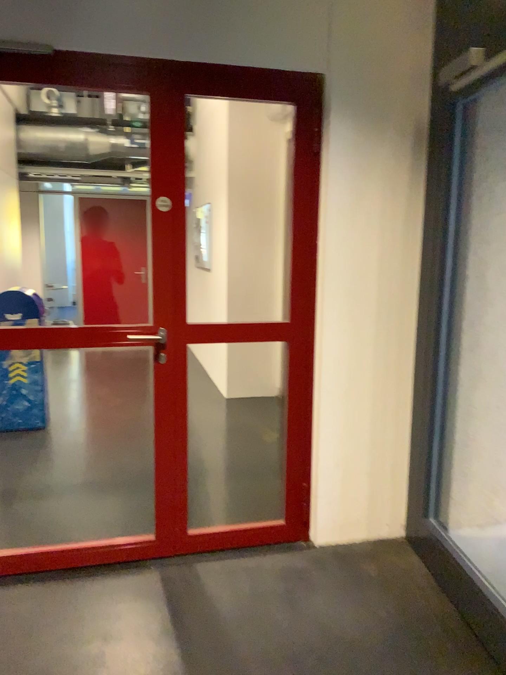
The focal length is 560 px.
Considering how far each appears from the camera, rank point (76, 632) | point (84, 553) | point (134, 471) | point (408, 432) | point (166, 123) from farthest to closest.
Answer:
point (134, 471), point (408, 432), point (84, 553), point (166, 123), point (76, 632)

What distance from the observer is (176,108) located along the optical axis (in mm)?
2330

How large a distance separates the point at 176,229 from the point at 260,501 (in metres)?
1.79

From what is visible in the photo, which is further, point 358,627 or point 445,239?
point 445,239

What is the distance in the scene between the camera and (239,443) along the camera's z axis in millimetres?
3852

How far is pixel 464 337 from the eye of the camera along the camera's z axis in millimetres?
2711

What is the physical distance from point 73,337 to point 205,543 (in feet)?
3.73

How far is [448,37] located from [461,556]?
6.81 ft

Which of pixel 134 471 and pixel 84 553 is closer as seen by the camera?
pixel 84 553

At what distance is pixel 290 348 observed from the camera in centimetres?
266

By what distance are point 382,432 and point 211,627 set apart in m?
1.18

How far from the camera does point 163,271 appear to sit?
7.91 feet

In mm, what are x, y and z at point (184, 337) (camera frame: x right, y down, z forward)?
(-309, 9, 2494)

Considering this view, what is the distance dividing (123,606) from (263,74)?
2267mm

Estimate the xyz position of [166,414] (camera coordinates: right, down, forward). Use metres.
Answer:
(-0.39, 0.35, 2.51)

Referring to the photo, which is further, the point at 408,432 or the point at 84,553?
the point at 408,432

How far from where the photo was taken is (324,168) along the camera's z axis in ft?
8.20

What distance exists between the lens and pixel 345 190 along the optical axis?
252cm

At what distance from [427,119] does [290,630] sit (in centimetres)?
219

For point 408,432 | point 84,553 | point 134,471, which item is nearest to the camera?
point 84,553

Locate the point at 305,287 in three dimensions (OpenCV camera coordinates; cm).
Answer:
(24, -22, 260)

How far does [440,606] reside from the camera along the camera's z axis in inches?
90.1

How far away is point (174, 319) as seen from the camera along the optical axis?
2.46 meters
